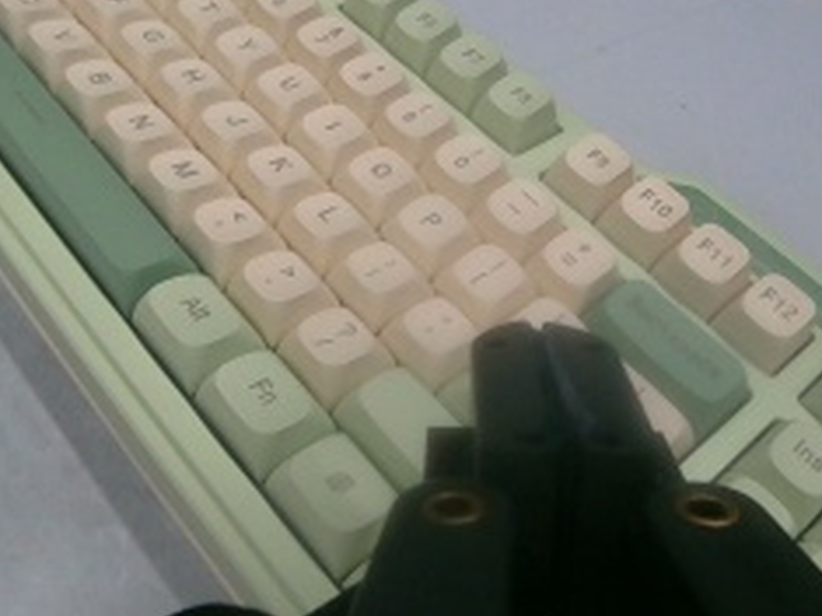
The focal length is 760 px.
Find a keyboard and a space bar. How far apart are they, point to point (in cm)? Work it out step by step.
Keyboard: pixel (267, 180), depth ≈ 17.3 cm
Space bar: pixel (106, 225), depth ≈ 15.9 cm
Gap in the image plane ≈ 3.3 cm
Depth gap = 17.3 - 15.9 = 1.4 cm
Straight-line distance = √(gap in the image plane² + depth gap²) = √(3.3² + 1.4²) = 3.6 cm
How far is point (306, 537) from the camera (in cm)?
13.4
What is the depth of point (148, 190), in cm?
16.9
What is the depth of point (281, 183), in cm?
17.3
